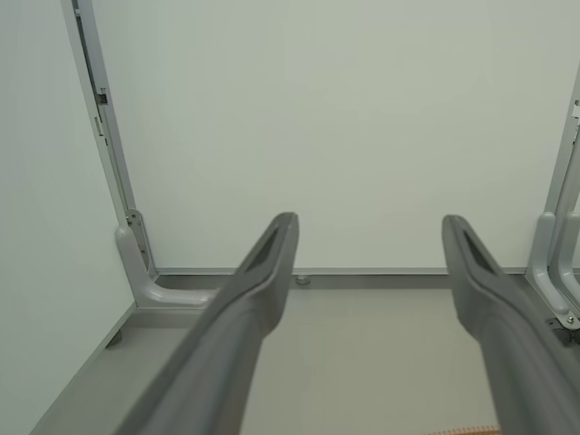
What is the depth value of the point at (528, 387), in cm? 5.6 centimeters
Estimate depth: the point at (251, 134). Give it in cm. 77.8 centimeters
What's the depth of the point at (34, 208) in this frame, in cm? 58.5 centimeters
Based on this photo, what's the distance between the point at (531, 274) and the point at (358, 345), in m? 0.467 meters
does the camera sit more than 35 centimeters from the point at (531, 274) Yes
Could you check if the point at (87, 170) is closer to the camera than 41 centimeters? No
